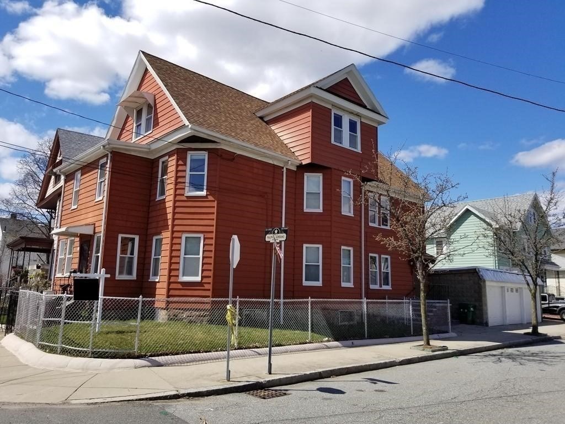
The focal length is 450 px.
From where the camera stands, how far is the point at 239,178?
17.0m

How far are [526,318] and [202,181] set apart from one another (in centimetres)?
2111

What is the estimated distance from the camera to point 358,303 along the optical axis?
18250 millimetres

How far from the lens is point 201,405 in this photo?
7.29 metres

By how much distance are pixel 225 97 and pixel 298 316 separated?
35.1ft

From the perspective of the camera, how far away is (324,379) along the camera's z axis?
9805mm

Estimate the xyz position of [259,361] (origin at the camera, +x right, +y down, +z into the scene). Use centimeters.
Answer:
(-55, 357, 1066)

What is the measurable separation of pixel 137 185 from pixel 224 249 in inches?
182

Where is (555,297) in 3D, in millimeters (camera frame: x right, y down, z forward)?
(21976, 6897, 35938)

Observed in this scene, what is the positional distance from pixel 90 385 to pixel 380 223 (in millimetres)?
16497

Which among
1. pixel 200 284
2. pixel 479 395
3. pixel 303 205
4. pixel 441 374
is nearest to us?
pixel 479 395

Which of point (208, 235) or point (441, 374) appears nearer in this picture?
point (441, 374)

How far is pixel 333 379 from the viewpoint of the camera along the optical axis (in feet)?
32.0

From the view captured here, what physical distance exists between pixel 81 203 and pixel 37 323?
28.9 ft

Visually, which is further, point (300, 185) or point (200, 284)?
point (300, 185)

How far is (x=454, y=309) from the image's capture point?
78.4ft

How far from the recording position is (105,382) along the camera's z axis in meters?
8.38

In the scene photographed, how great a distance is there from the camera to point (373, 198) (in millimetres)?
16438

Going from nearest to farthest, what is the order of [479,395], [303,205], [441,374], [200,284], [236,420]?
[236,420] → [479,395] → [441,374] → [200,284] → [303,205]

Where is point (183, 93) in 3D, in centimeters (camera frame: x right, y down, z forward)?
(-406, -485, 1833)

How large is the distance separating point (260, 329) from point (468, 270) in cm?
1384

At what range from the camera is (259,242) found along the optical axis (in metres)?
17.3

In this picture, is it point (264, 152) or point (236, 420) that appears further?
point (264, 152)
